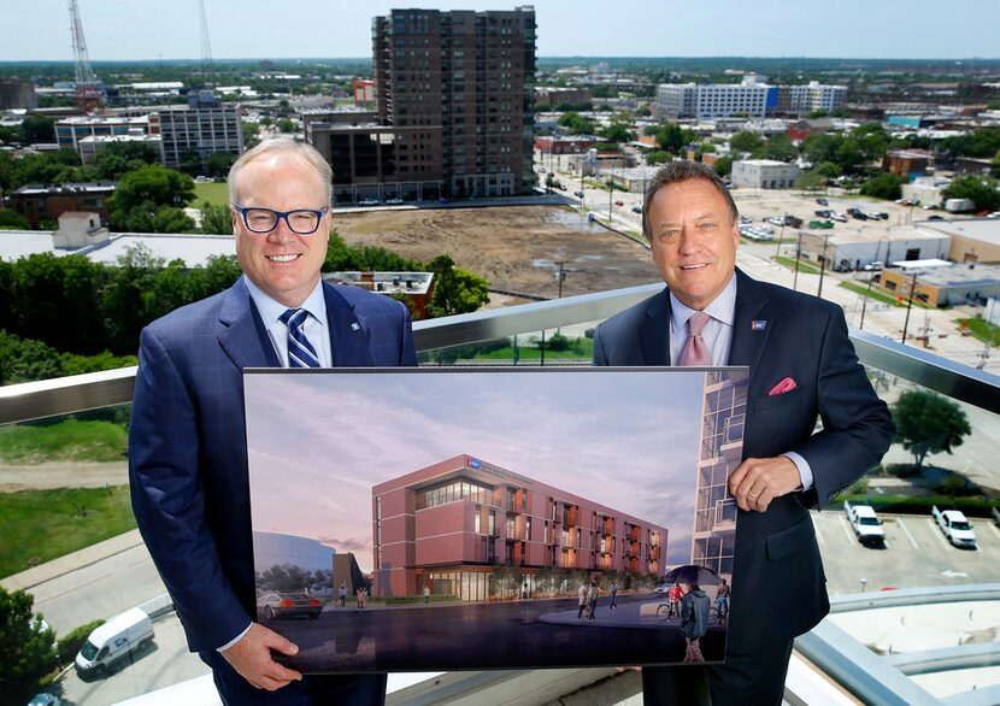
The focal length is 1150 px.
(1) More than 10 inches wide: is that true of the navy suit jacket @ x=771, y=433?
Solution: yes
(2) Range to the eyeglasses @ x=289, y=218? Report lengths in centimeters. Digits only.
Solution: 174.6
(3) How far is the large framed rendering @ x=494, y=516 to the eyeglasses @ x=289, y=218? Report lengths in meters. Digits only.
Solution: 0.547
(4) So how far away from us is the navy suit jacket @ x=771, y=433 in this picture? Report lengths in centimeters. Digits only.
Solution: 180.9
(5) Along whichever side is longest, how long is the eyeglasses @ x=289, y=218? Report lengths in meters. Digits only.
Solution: 0.134
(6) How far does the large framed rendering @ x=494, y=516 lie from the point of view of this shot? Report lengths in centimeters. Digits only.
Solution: 172.3
